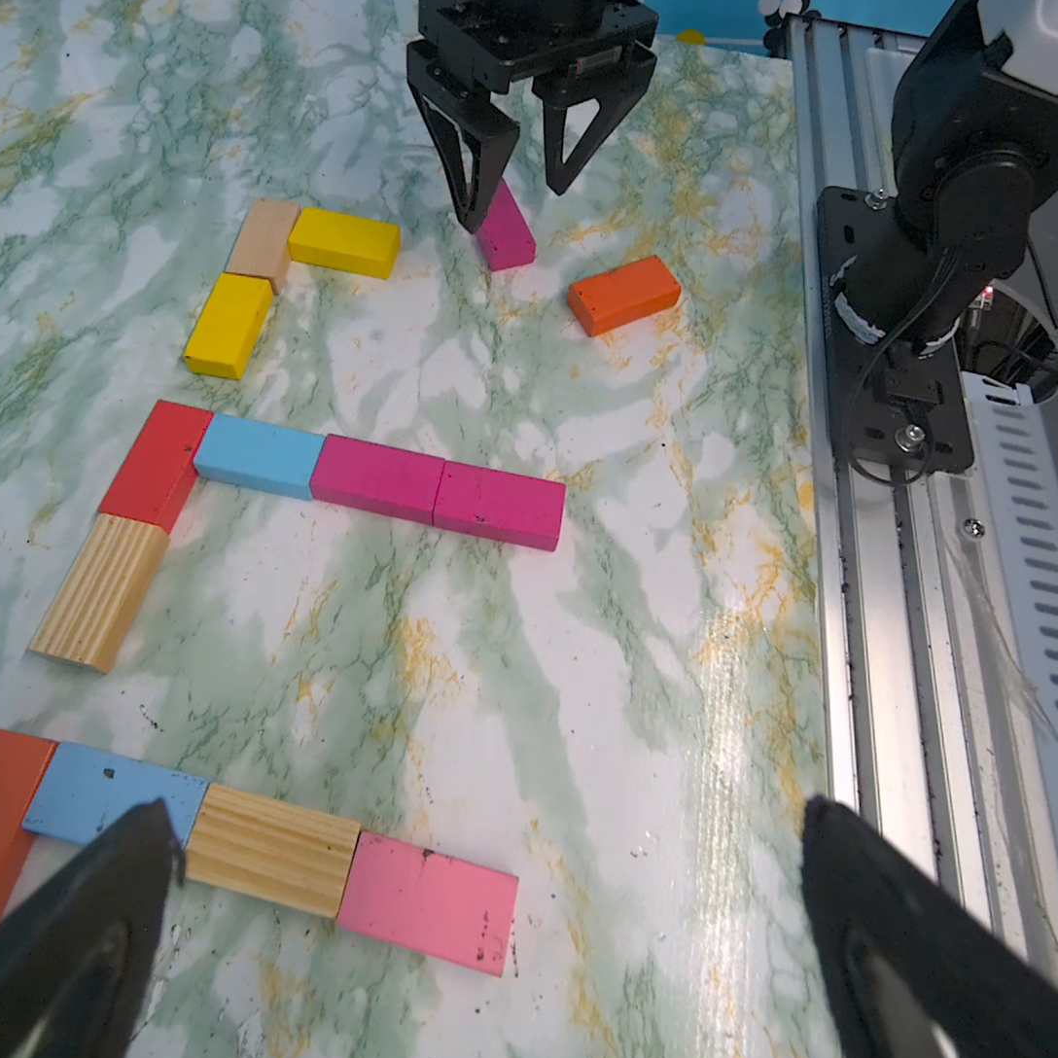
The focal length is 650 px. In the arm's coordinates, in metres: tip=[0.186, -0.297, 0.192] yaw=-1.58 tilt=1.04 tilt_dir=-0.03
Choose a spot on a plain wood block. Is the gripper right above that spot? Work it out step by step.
Plain wood block: at (271, 850)
Where the gripper would land: (456, 882)
Gap right in the image: about -0.067 m
Gap up in the image: about 0.009 m
Image right, in the arm's axes = (cos(yaw), sin(yaw)) = (cos(-1.58), sin(-1.58)) = (-0.009, -1.000)
Image up, in the arm's axes = (-sin(yaw), cos(yaw)) = (1.000, -0.009)
Move = gap right * image right + gap up * image up = -0.067 * (-0.009, -1.000) + 0.009 * (1.000, -0.009) = (0.010, 0.067) m
Target = tip + move = (0.186, -0.297) + (0.010, 0.067) = (0.196, -0.230) m
Distance to move = sqrt(0.010^2 + 0.067^2) = 0.068 m
Lined up (within 0.02 m)? 0.068 >= 0.02, so no
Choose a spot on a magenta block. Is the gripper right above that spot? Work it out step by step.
Magenta block: at (427, 902)
Where the gripper would land: (456, 882)
Gap right in the image: about -0.010 m
Gap up in the image: about -0.006 m
Image right, in the arm's axes = (cos(yaw), sin(yaw)) = (cos(-1.58), sin(-1.58)) = (-0.009, -1.000)
Image up, in the arm's axes = (-sin(yaw), cos(yaw)) = (1.000, -0.009)
Move = gap right * image right + gap up * image up = -0.010 * (-0.009, -1.000) + (-0.006) * (1.000, -0.009) = (-0.006, 0.010) m
Target = tip + move = (0.186, -0.297) + (-0.006, 0.010) = (0.180, -0.287) m
Distance to move = sqrt((-0.006)^2 + 0.010^2) = 0.012 m
Lined up (within 0.02 m)? 0.012 < 0.02, so yes
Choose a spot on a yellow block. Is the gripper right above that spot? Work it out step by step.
Yellow block: at (342, 242)
Where the gripper would land: (456, 882)
Gap right in the image: about -0.072 m
Gap up in the image: about 0.305 m
Image right, in the arm's axes = (cos(yaw), sin(yaw)) = (cos(-1.58), sin(-1.58)) = (-0.009, -1.000)
Image up, in the arm's axes = (-sin(yaw), cos(yaw)) = (1.000, -0.009)
Move = gap right * image right + gap up * image up = -0.072 * (-0.009, -1.000) + 0.305 * (1.000, -0.009) = (0.306, 0.069) m
Target = tip + move = (0.186, -0.297) + (0.306, 0.069) = (0.492, -0.228) m
Distance to move = sqrt(0.306^2 + 0.069^2) = 0.314 m
Lined up (within 0.02 m)? 0.314 >= 0.02, so no
